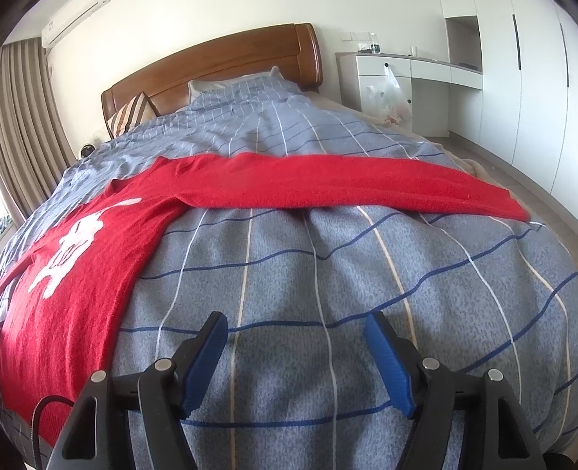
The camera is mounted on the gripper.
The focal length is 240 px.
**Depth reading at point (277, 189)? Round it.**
0.21 m

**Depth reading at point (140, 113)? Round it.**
1.43 m

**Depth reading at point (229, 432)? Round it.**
0.08 m

